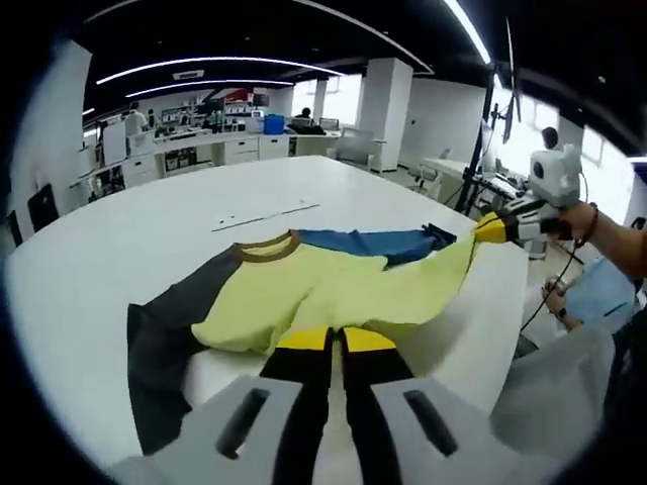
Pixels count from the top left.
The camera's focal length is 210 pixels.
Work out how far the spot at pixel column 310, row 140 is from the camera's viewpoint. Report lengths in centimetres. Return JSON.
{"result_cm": 329.8}

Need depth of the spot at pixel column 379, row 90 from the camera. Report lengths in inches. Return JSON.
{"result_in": 140.2}

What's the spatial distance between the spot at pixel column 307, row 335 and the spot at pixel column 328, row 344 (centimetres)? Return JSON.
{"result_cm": 1.4}

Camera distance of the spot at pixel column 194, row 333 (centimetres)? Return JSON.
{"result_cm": 19.6}

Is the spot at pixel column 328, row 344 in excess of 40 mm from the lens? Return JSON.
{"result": true}

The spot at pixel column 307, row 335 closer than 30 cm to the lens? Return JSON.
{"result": true}

